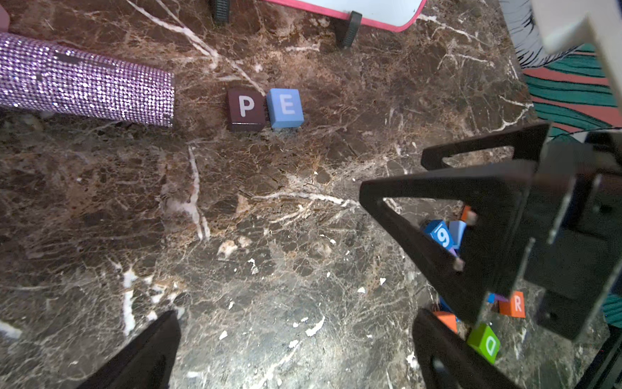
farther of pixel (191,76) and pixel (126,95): Pixel (191,76).
